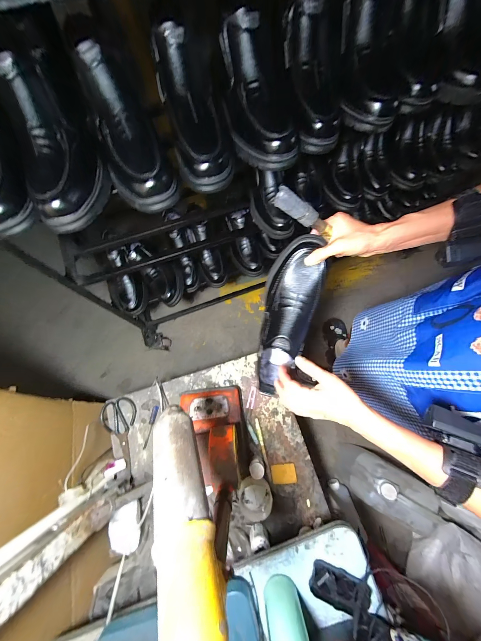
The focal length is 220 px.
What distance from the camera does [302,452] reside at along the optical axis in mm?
674

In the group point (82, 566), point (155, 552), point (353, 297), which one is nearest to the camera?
point (155, 552)

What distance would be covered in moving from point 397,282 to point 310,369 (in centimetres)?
125.6

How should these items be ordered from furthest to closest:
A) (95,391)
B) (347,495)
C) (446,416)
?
1. (95,391)
2. (347,495)
3. (446,416)

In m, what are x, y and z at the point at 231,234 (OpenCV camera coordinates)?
(-0.029, -0.268, 0.688)

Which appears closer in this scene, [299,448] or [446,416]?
[446,416]

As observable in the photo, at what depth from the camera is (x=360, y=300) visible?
49.33 inches

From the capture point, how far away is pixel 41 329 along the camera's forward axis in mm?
1188

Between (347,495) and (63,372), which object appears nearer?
(347,495)

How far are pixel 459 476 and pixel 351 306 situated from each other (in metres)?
1.109

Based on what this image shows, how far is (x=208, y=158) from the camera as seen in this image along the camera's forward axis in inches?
14.18

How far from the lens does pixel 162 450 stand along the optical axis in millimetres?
300

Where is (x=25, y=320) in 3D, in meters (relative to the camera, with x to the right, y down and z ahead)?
(-1.190, -0.001, 1.219)

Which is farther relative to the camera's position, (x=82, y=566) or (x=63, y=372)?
(x=63, y=372)

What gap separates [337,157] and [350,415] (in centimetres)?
69.0

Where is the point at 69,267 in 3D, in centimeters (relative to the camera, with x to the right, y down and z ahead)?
(-49.6, -15.4, 64.0)

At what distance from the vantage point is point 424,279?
125.1cm

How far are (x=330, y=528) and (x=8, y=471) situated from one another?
27.55 inches

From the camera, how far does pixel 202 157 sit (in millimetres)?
358

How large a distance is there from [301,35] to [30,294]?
1.583 meters

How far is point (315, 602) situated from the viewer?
434 millimetres

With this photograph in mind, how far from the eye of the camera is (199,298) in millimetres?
1211

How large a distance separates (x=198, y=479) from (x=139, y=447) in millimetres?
508
